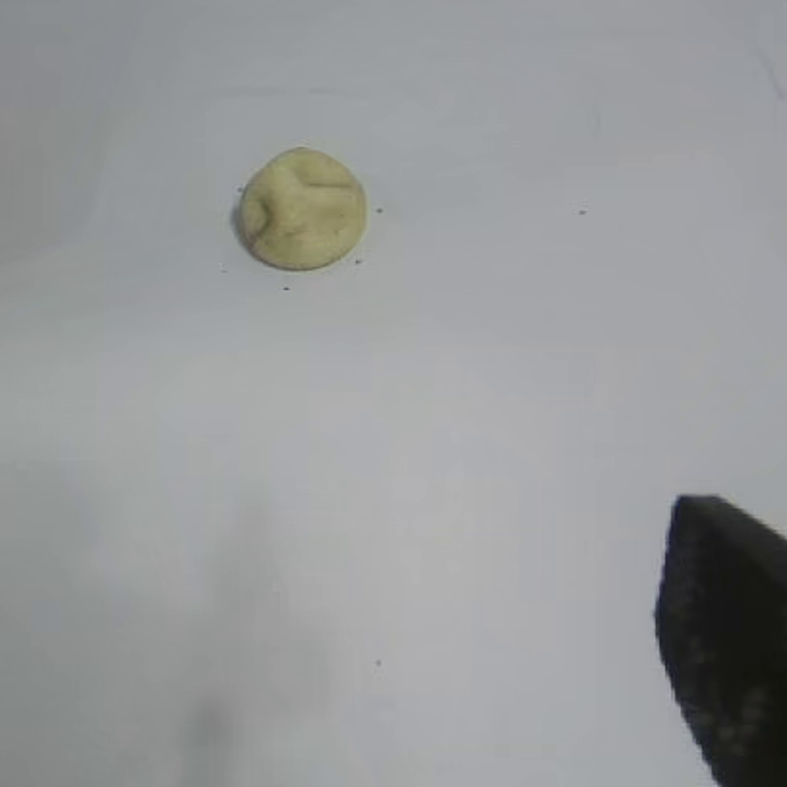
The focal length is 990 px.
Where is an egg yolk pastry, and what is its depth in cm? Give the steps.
Pixel: (304, 207)
Edge pixels: (257, 258), (347, 168)
Span in pixels = sqrt((347 - 257)^2 + (258 - 168)^2) = 127 px
Actual span: about 6.3 cm
Depth = focal length * actual span / span in pixels = 990 * 6.3 / 127 = 49.1 cm
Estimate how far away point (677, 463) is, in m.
0.408
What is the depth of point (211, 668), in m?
0.363
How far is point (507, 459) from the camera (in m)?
0.414
